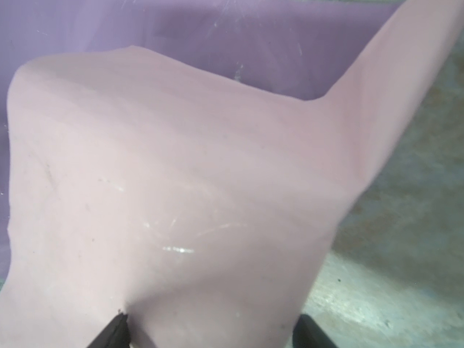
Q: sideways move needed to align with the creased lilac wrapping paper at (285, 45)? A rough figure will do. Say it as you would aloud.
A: right by three centimetres
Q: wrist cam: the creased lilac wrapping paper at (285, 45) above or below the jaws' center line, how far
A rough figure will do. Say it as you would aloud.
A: up by nine centimetres
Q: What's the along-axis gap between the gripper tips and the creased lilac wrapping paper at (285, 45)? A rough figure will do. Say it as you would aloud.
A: seven centimetres
